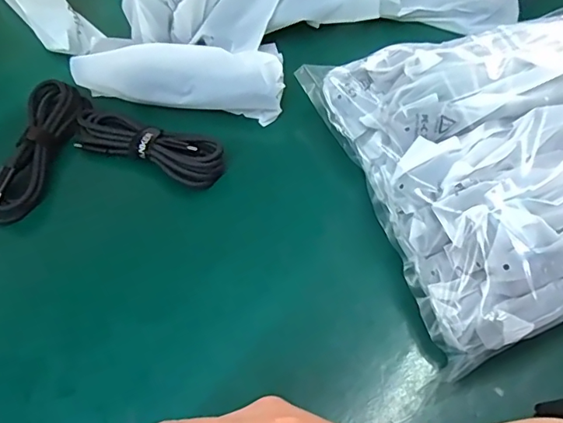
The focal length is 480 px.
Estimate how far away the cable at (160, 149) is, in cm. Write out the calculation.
Opposite edges: (78, 130), (224, 170)
Actual size ~ 10.7 cm
Size in the image = sqrt((224 - 78)**2 + (170 - 130)**2) = 151 px
Depth = focal length * actual size / size in the image = 480 * 10.7 / 151 = 34.0 cm
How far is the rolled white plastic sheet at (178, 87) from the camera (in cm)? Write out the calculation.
Opposite edges: (76, 84), (284, 84)
Actual size ~ 15.5 cm
Size in the image = 284 - 76 = 208 px
Depth = focal length * actual size / size in the image = 480 * 15.5 / 208 = 35.8 cm
